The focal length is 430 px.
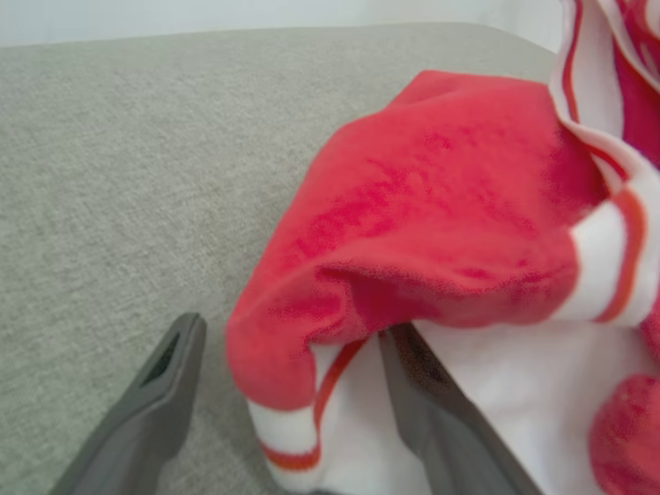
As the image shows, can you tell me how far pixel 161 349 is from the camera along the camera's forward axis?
0.086 meters

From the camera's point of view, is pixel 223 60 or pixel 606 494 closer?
pixel 606 494

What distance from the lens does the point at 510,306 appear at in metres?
0.070

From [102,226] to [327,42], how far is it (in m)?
0.219

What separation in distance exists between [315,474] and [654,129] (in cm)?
12.6

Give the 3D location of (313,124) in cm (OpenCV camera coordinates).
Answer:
(-0.8, -5.3, 19.0)

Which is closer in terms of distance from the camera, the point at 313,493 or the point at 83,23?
the point at 313,493

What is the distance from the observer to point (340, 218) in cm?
8.7

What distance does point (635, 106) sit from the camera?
127 millimetres

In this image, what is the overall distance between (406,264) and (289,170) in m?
0.100

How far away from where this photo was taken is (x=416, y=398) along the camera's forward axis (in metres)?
0.080

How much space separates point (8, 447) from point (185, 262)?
0.188 ft

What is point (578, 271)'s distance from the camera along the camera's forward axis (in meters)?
0.070

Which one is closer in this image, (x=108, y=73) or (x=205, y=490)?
(x=205, y=490)

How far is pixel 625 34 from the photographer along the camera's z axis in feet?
0.431

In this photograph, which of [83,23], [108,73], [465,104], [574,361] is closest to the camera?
[574,361]

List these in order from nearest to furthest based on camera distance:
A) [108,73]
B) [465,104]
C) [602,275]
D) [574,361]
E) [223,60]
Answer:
[602,275]
[574,361]
[465,104]
[108,73]
[223,60]

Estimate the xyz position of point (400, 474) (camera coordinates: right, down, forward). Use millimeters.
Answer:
(13, 44, 85)

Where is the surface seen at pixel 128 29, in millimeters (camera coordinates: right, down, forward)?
(-189, -205, 390)

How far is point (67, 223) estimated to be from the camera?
0.112 metres

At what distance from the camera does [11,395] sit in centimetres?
7.6

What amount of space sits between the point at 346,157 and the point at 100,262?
2.64 inches

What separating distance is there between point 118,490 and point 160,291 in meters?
0.053
